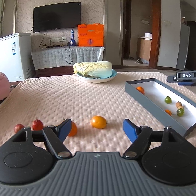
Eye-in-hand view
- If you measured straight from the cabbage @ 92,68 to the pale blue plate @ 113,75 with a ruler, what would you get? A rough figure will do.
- My estimate is 111 mm.
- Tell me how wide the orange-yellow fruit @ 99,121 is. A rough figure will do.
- I'd say 40 mm.
